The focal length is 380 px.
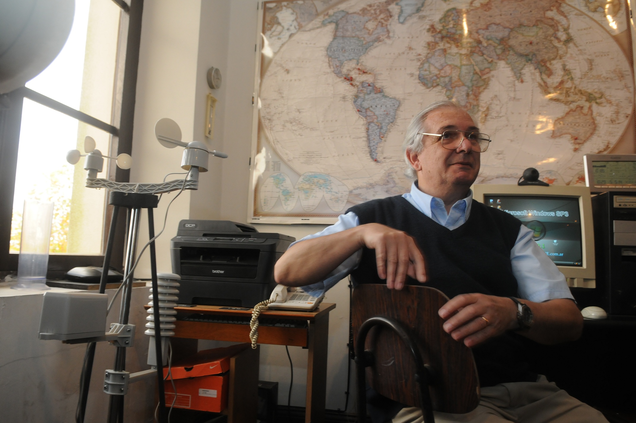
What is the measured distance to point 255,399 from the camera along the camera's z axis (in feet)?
5.99

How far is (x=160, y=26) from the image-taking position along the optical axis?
7.48 feet

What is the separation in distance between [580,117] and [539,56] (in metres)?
0.43

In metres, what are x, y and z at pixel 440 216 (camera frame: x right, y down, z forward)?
(0.40, 0.02, 1.23)

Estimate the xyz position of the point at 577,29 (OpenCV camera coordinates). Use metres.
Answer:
(1.51, -1.06, 2.22)

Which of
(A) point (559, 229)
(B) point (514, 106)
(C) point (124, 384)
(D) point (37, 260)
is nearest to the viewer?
(C) point (124, 384)

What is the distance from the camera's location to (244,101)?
2553 millimetres

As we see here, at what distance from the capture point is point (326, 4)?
2516mm

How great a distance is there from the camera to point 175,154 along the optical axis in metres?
2.16

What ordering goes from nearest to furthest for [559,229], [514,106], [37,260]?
1. [37,260]
2. [559,229]
3. [514,106]

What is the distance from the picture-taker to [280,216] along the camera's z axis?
2.40m

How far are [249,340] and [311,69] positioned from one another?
175 centimetres

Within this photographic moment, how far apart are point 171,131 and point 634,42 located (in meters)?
2.55

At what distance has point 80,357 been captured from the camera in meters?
1.48

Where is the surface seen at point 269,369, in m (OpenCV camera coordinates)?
(-0.29, 0.95, 2.30)

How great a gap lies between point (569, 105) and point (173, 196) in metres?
2.30

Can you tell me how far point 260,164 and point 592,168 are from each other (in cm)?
182

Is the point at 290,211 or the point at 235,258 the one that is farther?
the point at 290,211

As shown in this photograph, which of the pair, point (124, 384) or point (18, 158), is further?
point (18, 158)

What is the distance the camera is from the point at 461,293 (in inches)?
42.1

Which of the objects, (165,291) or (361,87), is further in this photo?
(361,87)

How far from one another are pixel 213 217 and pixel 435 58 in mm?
1678

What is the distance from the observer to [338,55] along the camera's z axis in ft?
8.07
